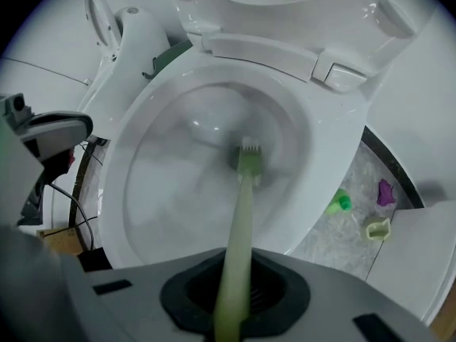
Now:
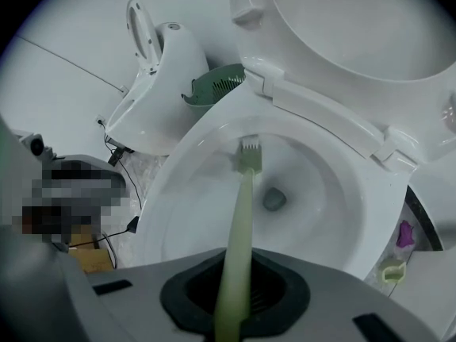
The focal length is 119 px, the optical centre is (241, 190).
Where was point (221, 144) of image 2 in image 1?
[171, 99]
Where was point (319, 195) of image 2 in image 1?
[278, 140]
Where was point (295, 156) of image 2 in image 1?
[249, 106]
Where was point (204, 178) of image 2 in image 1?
[159, 136]
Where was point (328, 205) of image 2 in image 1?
[287, 146]
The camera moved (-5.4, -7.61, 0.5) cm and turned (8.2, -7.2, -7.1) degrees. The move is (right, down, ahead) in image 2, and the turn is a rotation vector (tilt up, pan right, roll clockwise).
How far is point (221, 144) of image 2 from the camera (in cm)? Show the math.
Match in image 1: (171, 99)
Lens distortion: too large to triangulate
Estimated depth ≈ 21.8 cm
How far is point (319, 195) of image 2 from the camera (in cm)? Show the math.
Match in image 1: (278, 140)
Lens distortion: too large to triangulate
Estimated depth ≈ 24.8 cm
